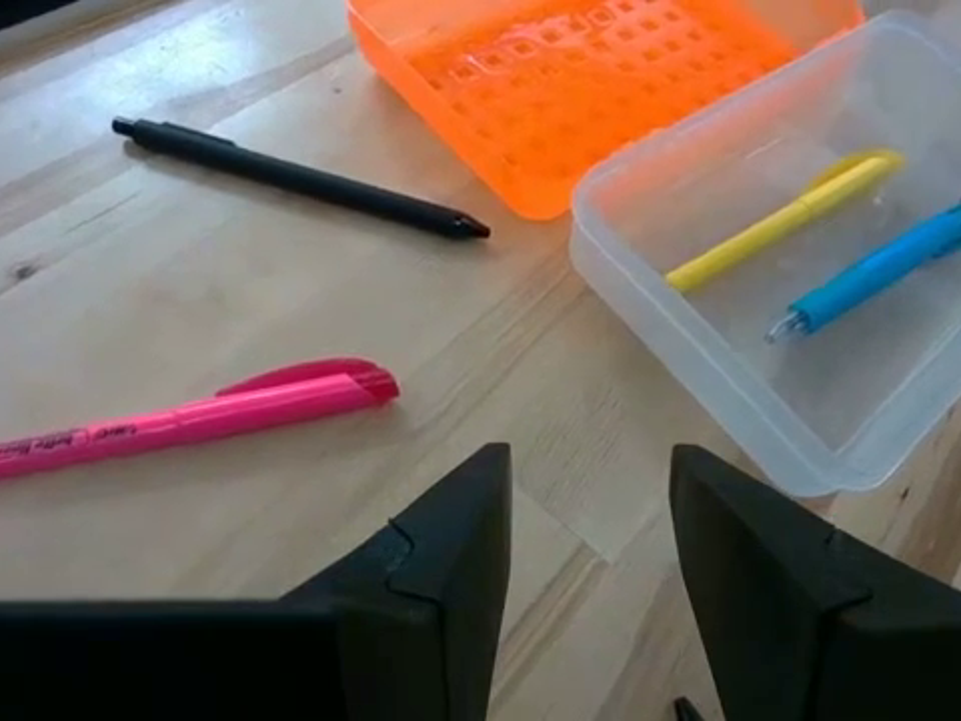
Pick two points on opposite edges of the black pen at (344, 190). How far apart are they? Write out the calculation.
Physical span: about 14.6 cm
Opposite edges: (112, 123), (489, 232)
Span in the image = sqrt((489 - 112)^2 + (232 - 123)^2) = 392 px
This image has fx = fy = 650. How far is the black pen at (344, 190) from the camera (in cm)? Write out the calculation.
Distance = focal length * physical span / span in the image = 650 * 14.6 / 392 = 24.2 cm
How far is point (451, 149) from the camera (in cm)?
26.5
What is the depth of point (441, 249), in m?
0.241
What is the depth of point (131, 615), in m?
0.035
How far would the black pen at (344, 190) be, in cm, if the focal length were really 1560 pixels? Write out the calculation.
Distance = focal length * physical span / span in the image = 1560 * 14.6 / 392 = 58.1 cm
